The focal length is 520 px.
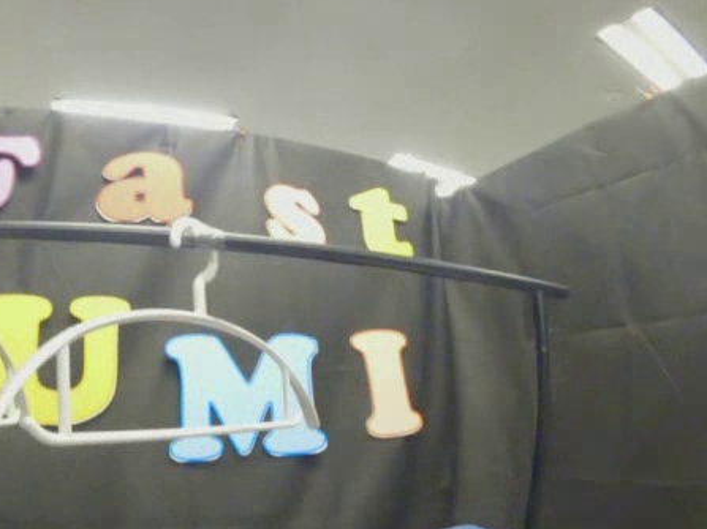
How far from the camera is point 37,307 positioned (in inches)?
26.72

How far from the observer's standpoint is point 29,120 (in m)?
0.836

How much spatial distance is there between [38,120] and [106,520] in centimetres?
86.9

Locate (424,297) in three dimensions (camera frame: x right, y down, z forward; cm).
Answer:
(15.5, 7.5, 108.9)

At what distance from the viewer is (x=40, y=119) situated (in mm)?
847

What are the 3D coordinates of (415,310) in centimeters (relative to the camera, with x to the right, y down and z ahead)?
(13.2, 10.4, 106.7)

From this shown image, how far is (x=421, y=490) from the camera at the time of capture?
0.925 meters

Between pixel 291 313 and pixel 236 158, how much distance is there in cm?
39.5

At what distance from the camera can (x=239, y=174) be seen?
3.336 feet

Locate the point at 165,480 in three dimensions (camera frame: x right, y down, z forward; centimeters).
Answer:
(-27.3, 37.2, 65.8)

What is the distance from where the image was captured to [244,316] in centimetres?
85.1

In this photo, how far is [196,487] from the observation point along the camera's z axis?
26.78 inches

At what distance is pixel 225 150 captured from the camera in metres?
1.025

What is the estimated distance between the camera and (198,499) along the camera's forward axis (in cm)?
67.7
